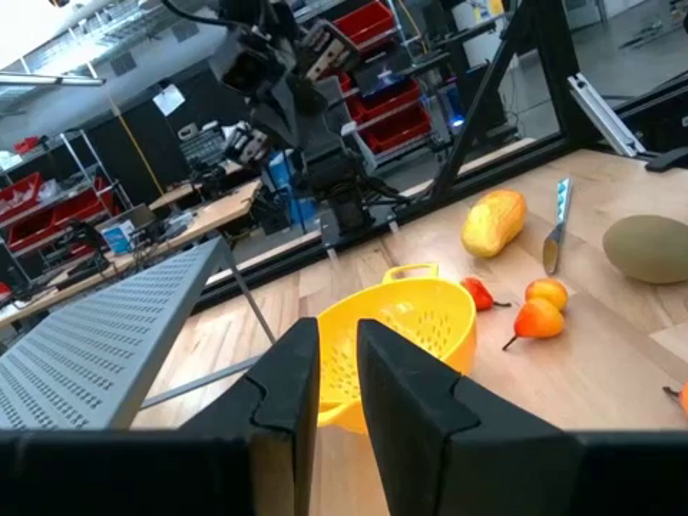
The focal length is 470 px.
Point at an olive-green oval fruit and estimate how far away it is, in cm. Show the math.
Location: (655, 248)
Endpoints: (655, 215), (655, 283)
Apparent span = 283 - 215 = 68 px
Real span ≈ 5.3 cm
Depth = focal length * real span / apparent span = 470 * 5.3 / 68 = 36.6 cm
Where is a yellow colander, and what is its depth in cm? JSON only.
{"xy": [423, 306], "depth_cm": 38.7}
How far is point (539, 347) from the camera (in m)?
0.361
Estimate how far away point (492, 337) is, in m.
0.397
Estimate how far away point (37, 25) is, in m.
4.095
